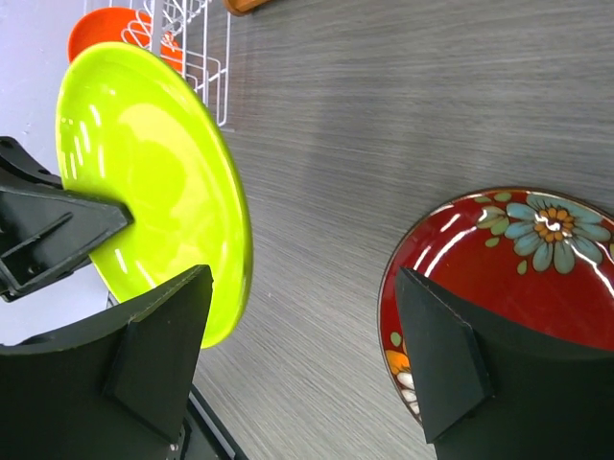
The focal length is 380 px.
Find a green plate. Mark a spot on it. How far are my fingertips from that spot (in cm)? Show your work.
Where the fingertips would meet: pixel (301, 274), depth ≈ 14.9 cm
Green plate: pixel (154, 183), depth ≈ 19.6 cm
Forward = object depth − fingertip depth = 19.6 − 14.9 = 4.7 cm
Right of the fingertips ≈ -7.8 cm
Down from the fingertips ≈ -4.2 cm
Total distance = √(forward² + right² + down²) = √(4.7² + (-7.8)² + (-4.2)²) = 10.0 cm
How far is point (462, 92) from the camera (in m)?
0.24
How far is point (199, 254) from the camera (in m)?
0.19
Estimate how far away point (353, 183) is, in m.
0.31
